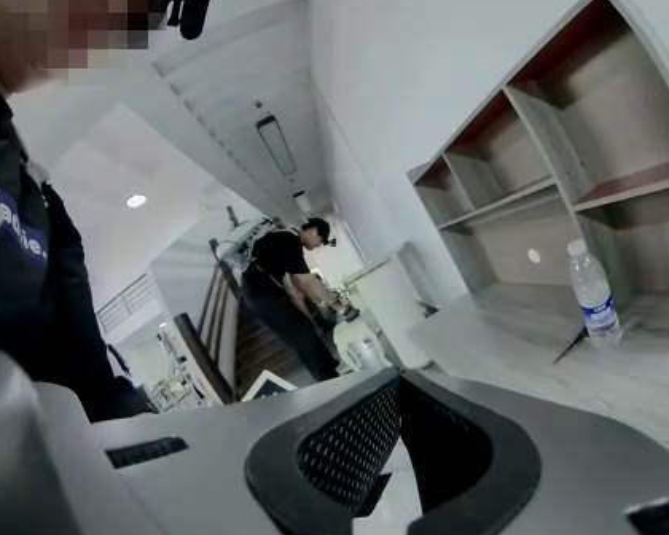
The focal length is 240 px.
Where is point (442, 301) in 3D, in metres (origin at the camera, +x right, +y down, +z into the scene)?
(0.811, 0.277, 1.715)

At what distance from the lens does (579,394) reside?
0.238 meters

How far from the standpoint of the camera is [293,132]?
2736 millimetres

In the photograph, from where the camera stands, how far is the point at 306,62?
1.745 metres

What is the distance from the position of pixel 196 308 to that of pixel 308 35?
11.009 ft

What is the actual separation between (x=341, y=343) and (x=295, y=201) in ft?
11.625

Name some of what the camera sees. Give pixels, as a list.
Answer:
- pale wood-grain bench (657, 389)
- clear water bottle (590, 293)

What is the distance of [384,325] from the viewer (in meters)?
1.442

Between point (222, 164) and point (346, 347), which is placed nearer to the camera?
point (346, 347)

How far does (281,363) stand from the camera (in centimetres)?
302.0

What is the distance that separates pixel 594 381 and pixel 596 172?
0.409m

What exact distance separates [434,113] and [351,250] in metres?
3.632

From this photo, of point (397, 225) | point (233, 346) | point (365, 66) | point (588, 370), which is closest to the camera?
point (588, 370)

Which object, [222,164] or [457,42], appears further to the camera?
[222,164]

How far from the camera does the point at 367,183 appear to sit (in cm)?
197.0

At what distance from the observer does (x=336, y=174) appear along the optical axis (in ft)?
10.076

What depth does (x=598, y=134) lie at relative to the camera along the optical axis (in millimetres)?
234

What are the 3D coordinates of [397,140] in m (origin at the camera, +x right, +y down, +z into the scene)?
(0.292, -0.641, 1.087)
